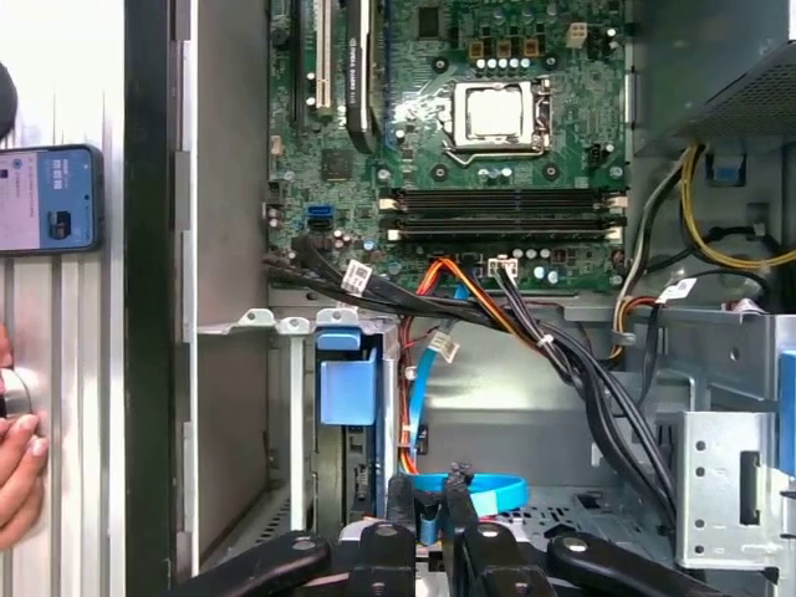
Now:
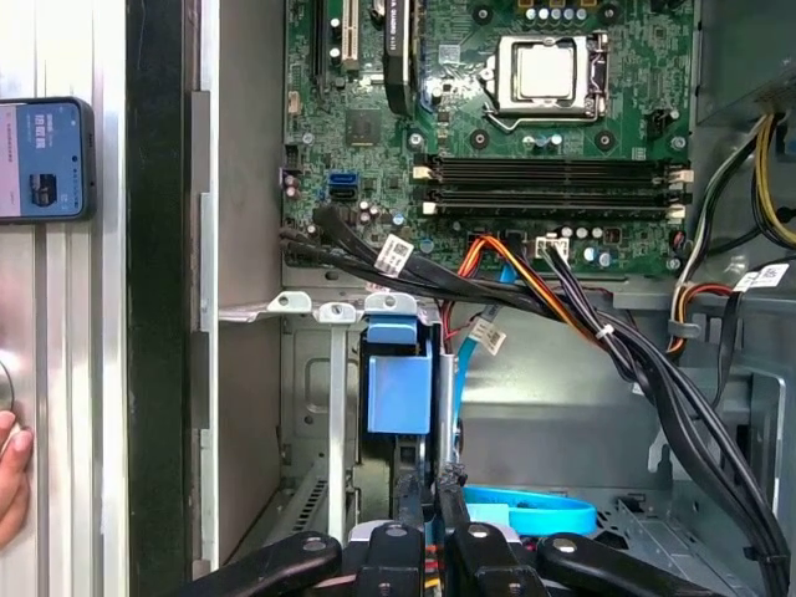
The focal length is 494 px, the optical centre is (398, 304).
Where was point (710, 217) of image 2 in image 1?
[648, 237]
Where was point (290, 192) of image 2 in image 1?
[273, 223]
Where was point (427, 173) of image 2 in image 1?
[391, 204]
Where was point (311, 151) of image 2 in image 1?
[292, 186]
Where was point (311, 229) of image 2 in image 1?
[292, 255]
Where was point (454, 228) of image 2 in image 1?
[418, 252]
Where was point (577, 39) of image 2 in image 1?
[523, 84]
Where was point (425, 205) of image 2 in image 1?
[390, 233]
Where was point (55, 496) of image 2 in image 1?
[67, 500]
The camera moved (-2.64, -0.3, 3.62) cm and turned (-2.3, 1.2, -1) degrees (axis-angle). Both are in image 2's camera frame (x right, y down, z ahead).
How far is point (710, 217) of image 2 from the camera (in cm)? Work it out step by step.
Same point in image 1: (648, 237)
Lens distortion: small
With the camera's turn undone = (648, 237) rotated by (2.3, -1.2, 1) degrees = (638, 222)
Parallax in x = 638 - 710 = -72 px
Pixels from centre = 638 - 398 = 240 px
Depth = (focal length * move right - pixels from centre * move ahead) / parallax = (494 * (-2.64) - 240 * 3.62) / (-72) = (-1304.16 - 868.8) / (-72) = -2172.96 / (-72) = 30.2 cm
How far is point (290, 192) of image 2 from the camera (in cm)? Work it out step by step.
Same point in image 1: (273, 223)
Lens distortion: small
With the camera's turn undone = (273, 223) rotated by (2.3, -1.2, 1) degrees = (263, 200)
Parallax in x = 263 - 290 = -27 px
Pixels from centre = 263 - 398 = -135 px
Depth = (focal length * move right - pixels from centre * move ahead) / parallax = (494 * (-2.64) - (-135) * 3.62) / (-27) = (-1304.16 - (-488.7)) / (-27) = -815.46 / (-27) = 30.2 cm
